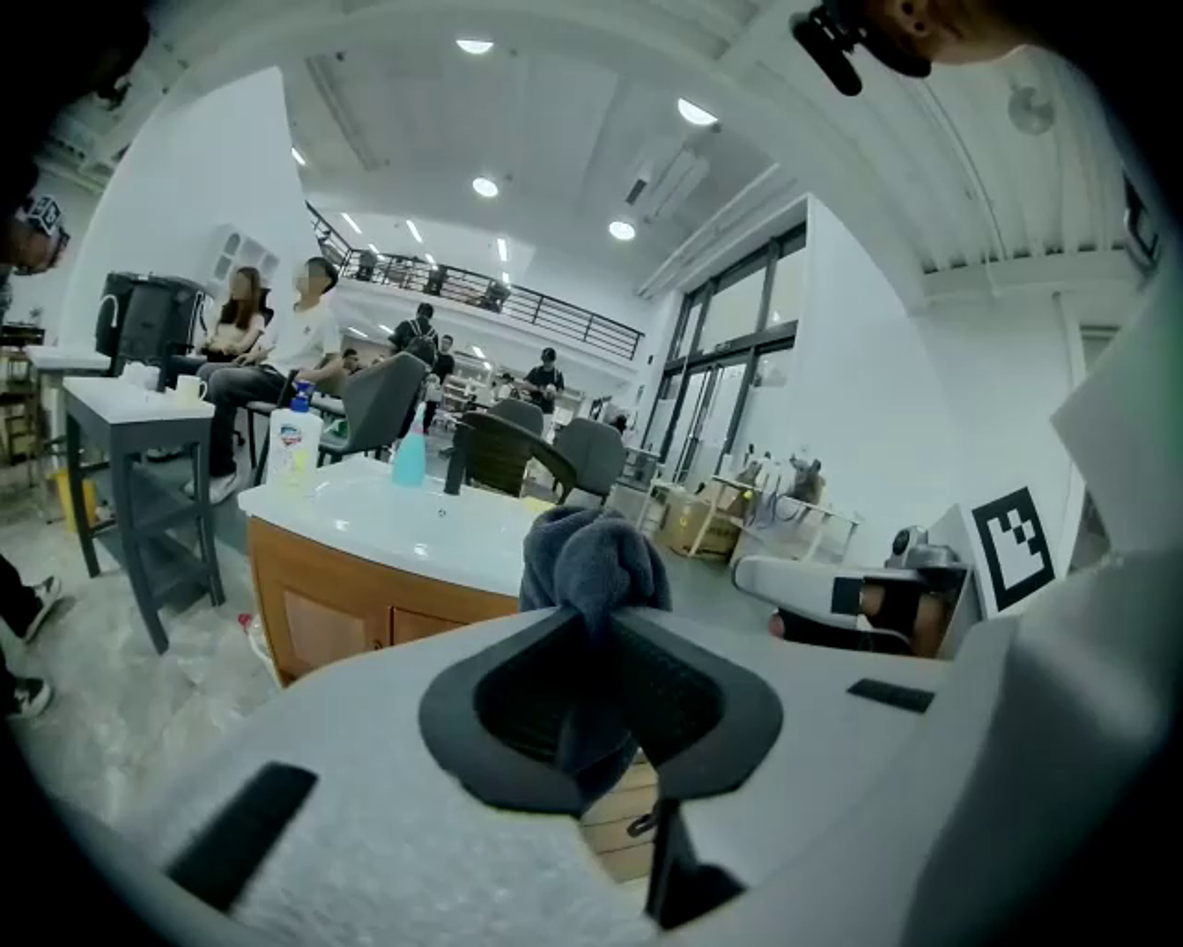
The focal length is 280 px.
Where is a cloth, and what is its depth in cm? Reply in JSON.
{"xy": [588, 561], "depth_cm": 10.4}
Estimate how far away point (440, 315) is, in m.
4.968
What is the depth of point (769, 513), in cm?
192.3
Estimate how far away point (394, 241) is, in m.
4.034
